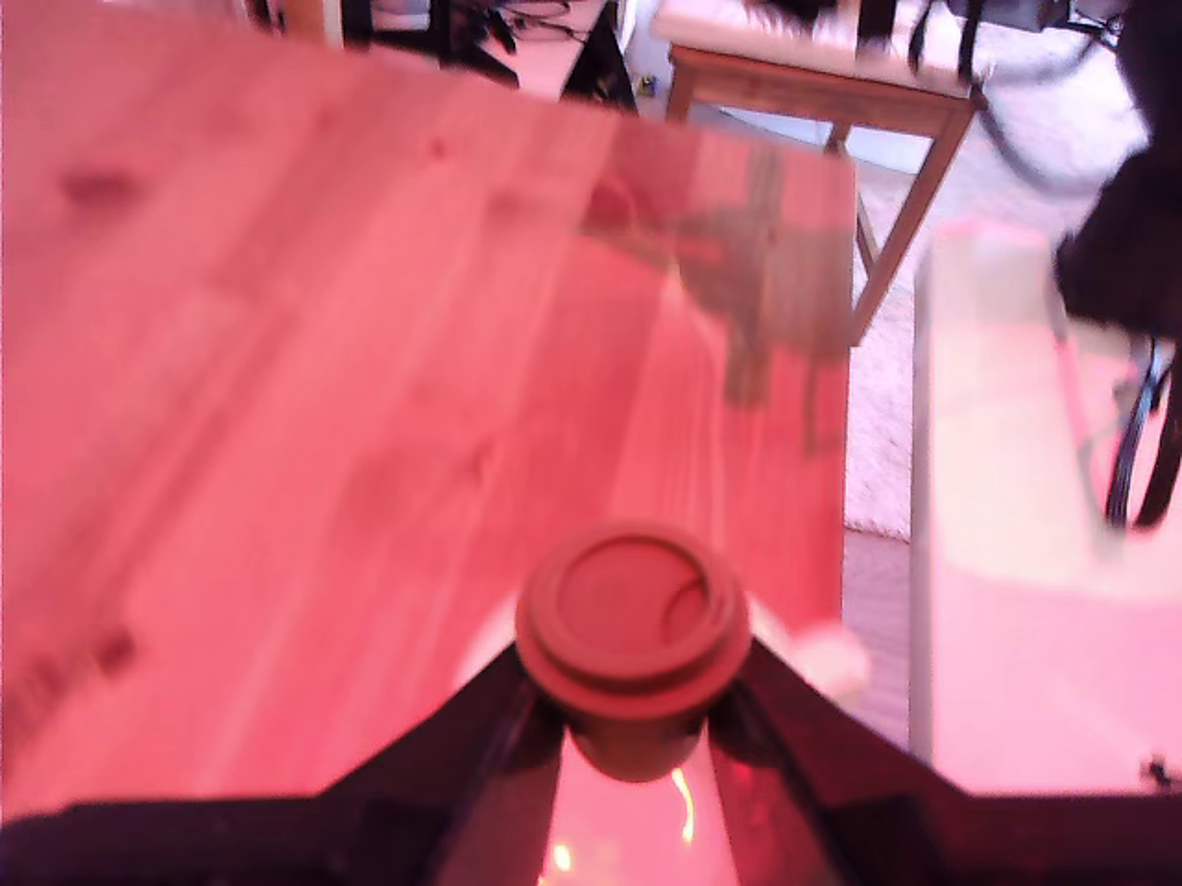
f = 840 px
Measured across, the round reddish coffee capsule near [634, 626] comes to 0.025 m.
